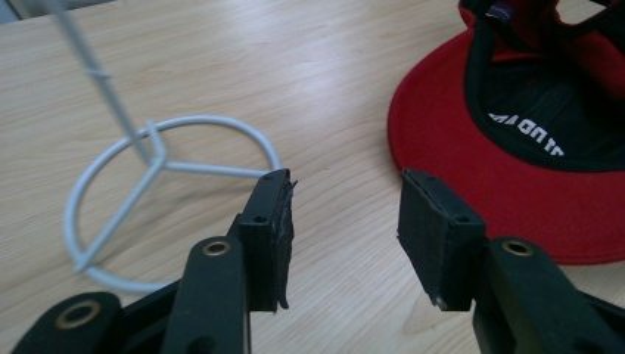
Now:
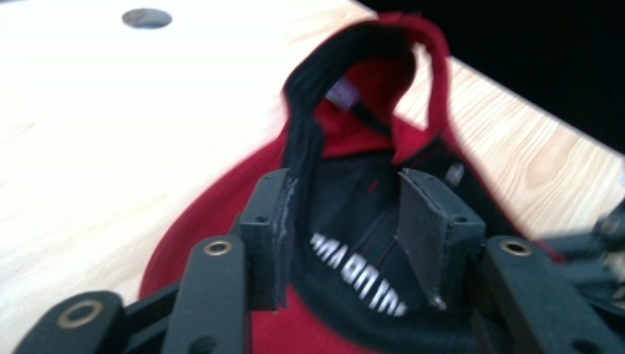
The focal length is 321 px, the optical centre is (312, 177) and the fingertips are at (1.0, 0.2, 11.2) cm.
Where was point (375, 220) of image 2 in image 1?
[540, 98]
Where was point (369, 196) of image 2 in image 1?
[530, 87]
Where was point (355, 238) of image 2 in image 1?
[524, 110]
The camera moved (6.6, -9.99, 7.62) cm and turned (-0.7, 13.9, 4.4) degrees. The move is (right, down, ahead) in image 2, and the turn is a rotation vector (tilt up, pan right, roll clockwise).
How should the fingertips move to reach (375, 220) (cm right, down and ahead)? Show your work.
Match in image 1: (540, 98)
Lens distortion: small
With the camera's turn undone = (540, 98) rotated by (0.7, -13.9, -4.4) degrees = (433, 91)
Disparity in y = 91 - 220 = -129 px
Pixels from centre = 91 - 177 = -86 px
Depth = (focal length · move down - pixels from centre · move ahead) / disparity = (321 · (-9.99) - (-86) · 7.62) / (-129) = (-3206.79 - (-655.32)) / (-129) = -2551.47 / (-129) = 19.8 cm
Right of the camera = (x - centre x) · depth / focal length = (375 - 312) · 19.8 / 321 = 3.9 cm
Down from the camera = (y - centre y) · depth / focal length = (220 - 177) · 19.8 / 321 = 2.7 cm
From the fingertips = (right, down, depth) - fingertips = (3.9, 2.7, 19.8) - (1.0, 0.2, 11.2) = (2.9, 2.5, 8.6) cm
Between the fingers? no
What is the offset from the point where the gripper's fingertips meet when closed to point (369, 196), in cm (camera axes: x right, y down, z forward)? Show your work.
Match in image 1: (530, 87)
Lens distortion: small
With the camera's turn undone = (530, 87) rotated by (0.7, -13.9, -4.4) degrees = (425, 82)
Disparity in y = 82 - 196 = -114 px
Pixels from centre = 82 - 177 = -95 px
Depth = (focal length · move down - pixels from centre · move ahead) / disparity = (321 · (-9.99) - (-95) · 7.62) / (-114) = (-3206.79 - (-723.9)) / (-114) = -2482.89 / (-114) = 21.8 cm
Right of the camera = (x - centre x) · depth / focal length = (369 - 312) · 21.8 / 321 = 3.9 cm
Down from the camera = (y - centre y) · depth / focal length = (196 - 177) · 21.8 / 321 = 1.3 cm
From the fingertips = (right, down, depth) - fingertips = (3.9, 1.3, 21.8) - (1.0, 0.2, 11.2) = (2.9, 1.1, 10.6) cm
Between the fingers? no
